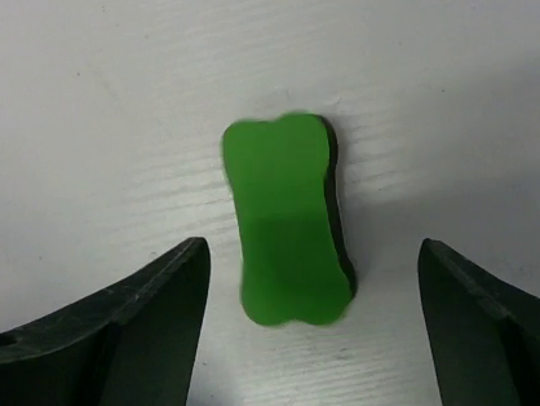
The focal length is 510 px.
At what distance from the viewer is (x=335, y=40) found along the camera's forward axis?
0.186m

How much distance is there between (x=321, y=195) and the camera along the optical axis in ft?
0.568

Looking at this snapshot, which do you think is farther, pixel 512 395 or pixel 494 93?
pixel 494 93

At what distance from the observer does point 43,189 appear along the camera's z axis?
225mm

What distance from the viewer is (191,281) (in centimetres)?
13.4

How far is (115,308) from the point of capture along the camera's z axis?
9.6cm

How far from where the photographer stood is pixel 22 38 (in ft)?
0.730

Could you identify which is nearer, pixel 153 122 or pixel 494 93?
pixel 494 93

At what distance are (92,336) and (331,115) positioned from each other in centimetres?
13.0

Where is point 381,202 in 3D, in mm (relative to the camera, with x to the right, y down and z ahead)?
(42, 0, 186)

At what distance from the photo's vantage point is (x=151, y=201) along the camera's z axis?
212 mm

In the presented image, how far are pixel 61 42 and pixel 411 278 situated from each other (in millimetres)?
172

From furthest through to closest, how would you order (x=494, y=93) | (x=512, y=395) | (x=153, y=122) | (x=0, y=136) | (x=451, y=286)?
(x=0, y=136), (x=153, y=122), (x=494, y=93), (x=451, y=286), (x=512, y=395)

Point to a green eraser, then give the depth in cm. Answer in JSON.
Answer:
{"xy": [287, 219], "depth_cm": 17.7}

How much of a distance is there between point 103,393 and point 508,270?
0.477 feet

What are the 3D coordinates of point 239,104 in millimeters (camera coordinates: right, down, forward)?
(-12, -39, 198)

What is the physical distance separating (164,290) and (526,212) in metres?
0.129

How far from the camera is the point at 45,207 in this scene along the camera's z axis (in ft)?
0.740
